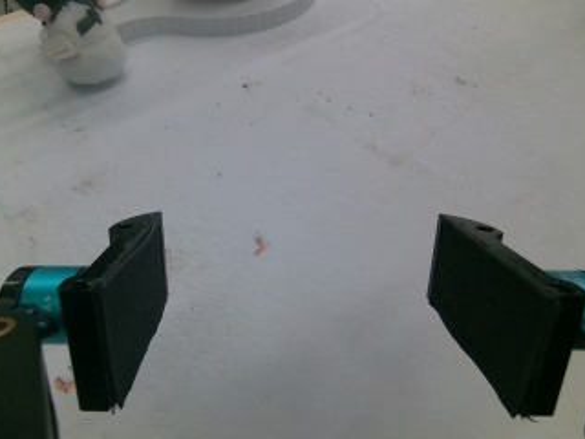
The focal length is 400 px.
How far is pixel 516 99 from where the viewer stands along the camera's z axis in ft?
0.864

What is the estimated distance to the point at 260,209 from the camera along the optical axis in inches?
7.95

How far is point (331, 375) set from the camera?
15.0cm

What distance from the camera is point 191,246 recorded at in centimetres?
18.7

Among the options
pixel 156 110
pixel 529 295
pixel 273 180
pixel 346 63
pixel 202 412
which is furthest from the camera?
pixel 346 63

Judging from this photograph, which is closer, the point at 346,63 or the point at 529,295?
the point at 529,295

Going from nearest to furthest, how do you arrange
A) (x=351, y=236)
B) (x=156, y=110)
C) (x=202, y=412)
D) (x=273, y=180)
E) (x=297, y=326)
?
(x=202, y=412), (x=297, y=326), (x=351, y=236), (x=273, y=180), (x=156, y=110)

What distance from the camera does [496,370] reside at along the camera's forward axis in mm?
82

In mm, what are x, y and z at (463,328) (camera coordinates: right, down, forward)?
(38, 25, 93)

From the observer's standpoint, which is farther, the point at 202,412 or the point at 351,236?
the point at 351,236

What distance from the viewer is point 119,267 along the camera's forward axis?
7.4 centimetres

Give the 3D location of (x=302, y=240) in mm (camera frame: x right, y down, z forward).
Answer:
(4, 10, 190)

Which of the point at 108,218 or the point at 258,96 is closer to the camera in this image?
the point at 108,218

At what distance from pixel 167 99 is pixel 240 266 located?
0.146 m

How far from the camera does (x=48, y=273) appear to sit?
7.6cm

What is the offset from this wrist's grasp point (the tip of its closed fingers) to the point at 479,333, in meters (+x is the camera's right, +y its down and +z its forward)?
(0.040, 0.017, -0.027)

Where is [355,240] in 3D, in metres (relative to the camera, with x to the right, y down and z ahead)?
(0.029, 0.010, 0.191)

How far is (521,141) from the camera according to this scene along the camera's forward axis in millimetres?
237

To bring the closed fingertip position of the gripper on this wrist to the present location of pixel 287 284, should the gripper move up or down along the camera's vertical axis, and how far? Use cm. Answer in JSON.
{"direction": "down", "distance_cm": 2.1}

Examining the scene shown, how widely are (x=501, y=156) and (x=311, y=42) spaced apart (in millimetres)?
166

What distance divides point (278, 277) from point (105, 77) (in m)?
0.196

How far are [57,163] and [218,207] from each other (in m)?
0.106

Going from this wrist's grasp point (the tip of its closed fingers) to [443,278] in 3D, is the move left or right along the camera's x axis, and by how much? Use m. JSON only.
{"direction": "right", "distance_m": 0.037}

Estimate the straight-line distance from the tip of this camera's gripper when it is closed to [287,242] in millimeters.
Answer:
75

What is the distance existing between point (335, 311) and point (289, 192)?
7.0 cm

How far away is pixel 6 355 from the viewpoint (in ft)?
0.181

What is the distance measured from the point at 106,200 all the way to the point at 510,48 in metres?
0.302
